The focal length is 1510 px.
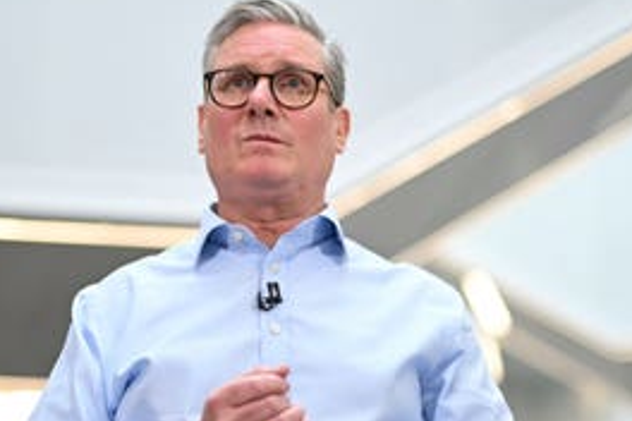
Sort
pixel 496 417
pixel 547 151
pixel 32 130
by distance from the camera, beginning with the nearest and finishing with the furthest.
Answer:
pixel 496 417 < pixel 32 130 < pixel 547 151

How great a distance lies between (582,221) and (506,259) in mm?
304

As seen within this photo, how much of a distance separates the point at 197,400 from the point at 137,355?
0.08 metres

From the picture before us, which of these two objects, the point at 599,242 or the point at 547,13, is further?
the point at 599,242

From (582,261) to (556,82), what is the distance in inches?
56.1

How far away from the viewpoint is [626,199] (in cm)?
533

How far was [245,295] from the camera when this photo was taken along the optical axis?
155 cm

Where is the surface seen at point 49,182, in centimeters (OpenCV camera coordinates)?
(-71, -7, 398)

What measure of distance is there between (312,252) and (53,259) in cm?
285

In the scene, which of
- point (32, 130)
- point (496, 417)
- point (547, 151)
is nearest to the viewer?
point (496, 417)

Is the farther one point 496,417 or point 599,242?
point 599,242

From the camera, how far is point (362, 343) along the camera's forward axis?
4.96 ft

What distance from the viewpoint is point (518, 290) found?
556 centimetres

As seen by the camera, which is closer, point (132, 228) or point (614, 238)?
point (132, 228)

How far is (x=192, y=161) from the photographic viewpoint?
4028mm

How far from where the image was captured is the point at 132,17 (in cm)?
405

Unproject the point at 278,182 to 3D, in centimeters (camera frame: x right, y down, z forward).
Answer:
(-4, -3, 157)

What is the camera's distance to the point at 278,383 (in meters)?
1.29

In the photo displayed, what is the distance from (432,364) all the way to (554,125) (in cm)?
310

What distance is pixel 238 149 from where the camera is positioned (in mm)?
1570

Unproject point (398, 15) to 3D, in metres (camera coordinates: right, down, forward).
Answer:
(0.23, -0.54, 4.17)

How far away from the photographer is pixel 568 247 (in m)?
5.42

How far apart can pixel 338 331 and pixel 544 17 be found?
286cm
